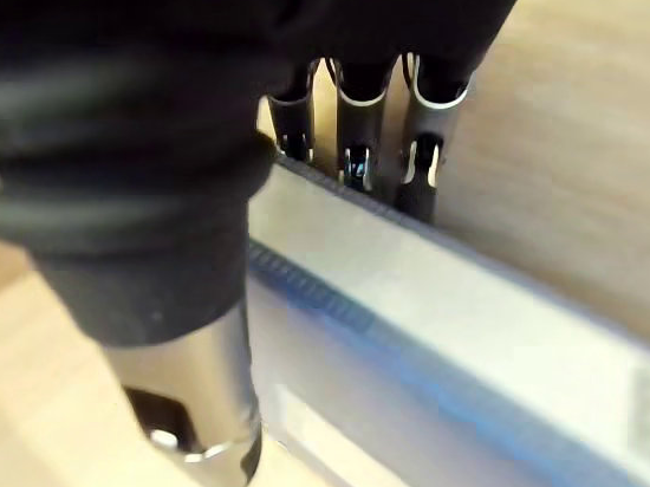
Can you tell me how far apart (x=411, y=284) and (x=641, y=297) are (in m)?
0.096

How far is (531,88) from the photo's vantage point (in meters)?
0.128

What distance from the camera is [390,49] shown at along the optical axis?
0.266 ft

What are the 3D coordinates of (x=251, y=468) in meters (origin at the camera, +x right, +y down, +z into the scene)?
(-0.023, 0.070, 0.107)

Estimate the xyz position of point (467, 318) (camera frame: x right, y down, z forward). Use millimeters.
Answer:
(38, 20, 97)

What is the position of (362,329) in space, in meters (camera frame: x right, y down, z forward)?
(0.010, 0.023, 0.094)

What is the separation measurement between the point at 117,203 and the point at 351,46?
0.055 metres

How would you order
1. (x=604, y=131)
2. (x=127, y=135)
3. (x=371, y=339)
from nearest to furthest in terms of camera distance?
1. (x=127, y=135)
2. (x=371, y=339)
3. (x=604, y=131)

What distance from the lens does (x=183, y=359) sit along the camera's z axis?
72 mm

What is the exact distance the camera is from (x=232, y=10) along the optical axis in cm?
5.1

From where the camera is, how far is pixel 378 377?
0.098 m

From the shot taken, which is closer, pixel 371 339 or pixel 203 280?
pixel 203 280

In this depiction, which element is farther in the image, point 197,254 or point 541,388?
point 541,388

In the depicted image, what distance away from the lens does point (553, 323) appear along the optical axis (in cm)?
9.7

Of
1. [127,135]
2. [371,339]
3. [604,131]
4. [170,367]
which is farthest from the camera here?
[604,131]

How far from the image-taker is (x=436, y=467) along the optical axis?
0.107m

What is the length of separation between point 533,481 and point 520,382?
0.075 ft

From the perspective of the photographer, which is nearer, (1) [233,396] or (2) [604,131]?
(1) [233,396]

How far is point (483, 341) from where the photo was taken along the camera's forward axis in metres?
0.094

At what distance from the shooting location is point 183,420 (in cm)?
8.1

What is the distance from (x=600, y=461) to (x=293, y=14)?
113 millimetres

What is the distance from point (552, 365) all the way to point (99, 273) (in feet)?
0.342

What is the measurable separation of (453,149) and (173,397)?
12.5 centimetres
